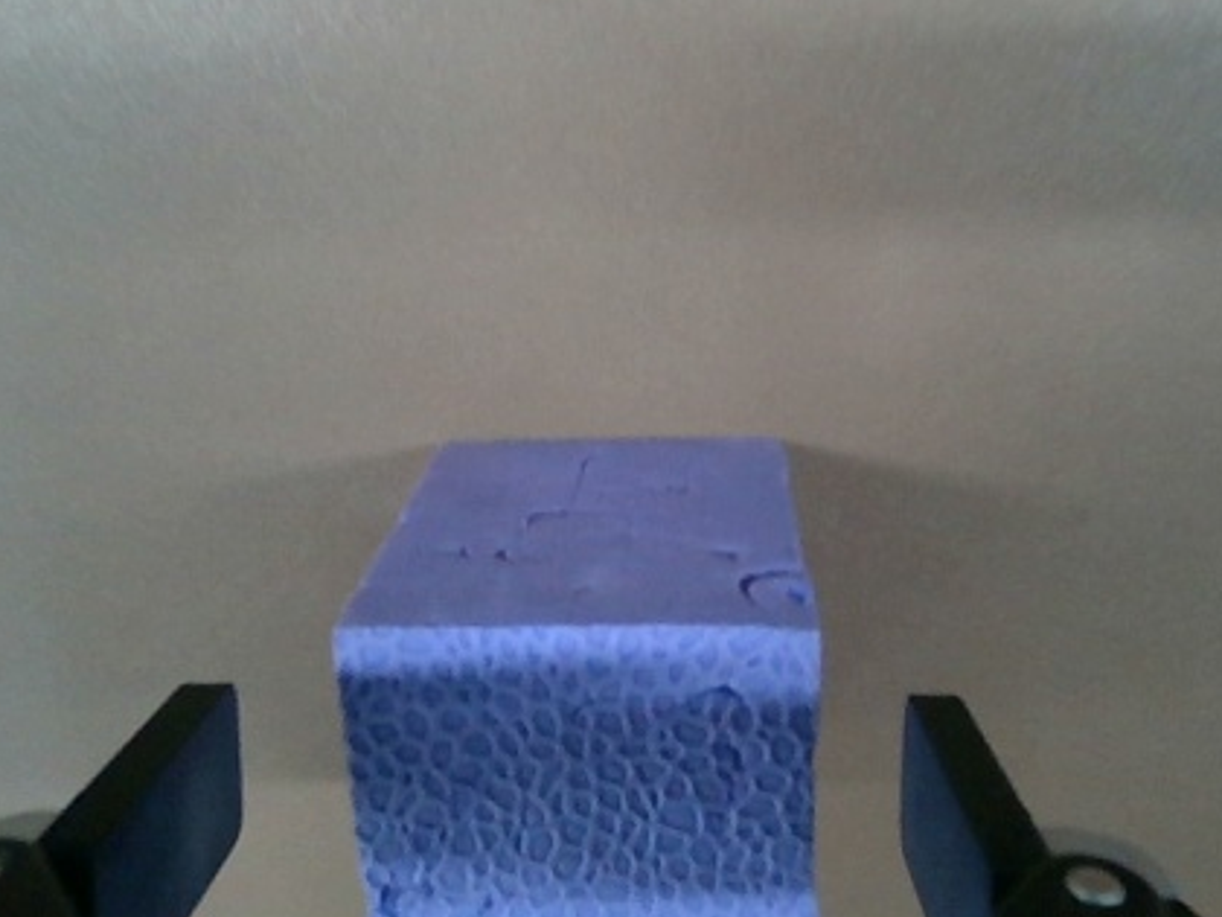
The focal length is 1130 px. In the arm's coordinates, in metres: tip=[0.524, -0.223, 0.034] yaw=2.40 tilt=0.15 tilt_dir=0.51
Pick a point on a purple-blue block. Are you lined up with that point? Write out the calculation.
Purple-blue block: at (580, 644)
Spot straight below the gripper: (572, 750)
Offset right in the image ≈ 0.005 m
Offset up in the image ≈ 0.029 m
Image right, in the arm's axes = (cos(yaw), sin(yaw)) = (cos(2.40), sin(2.40)) = (-0.737, 0.675)
Image up, in the arm's axes = (-sin(yaw), cos(yaw)) = (-0.675, -0.737)
Move = offset right × image right + offset up × image up = 0.005 × (-0.737, 0.675) + 0.029 × (-0.675, -0.737) = (-0.023, -0.018) m
Goal = tip + move = (0.524, -0.223) + (-0.023, -0.018) = (0.501, -0.241) m
Length of the move = √((-0.023)² + (-0.018)²) = 0.029 m
Lined up (within 0.02 m)? 0.029 ≥ 0.02, so no
